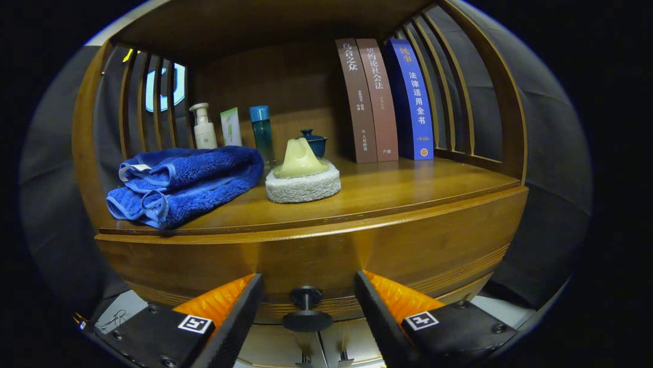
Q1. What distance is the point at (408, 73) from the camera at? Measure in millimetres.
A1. 265 millimetres

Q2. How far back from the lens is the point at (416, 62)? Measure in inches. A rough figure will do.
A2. 10 inches

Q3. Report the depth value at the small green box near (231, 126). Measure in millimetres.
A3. 344 millimetres

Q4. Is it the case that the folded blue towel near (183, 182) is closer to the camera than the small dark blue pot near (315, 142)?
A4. Yes

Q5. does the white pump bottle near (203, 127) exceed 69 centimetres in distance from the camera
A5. No

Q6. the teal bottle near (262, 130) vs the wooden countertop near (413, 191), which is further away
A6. The teal bottle

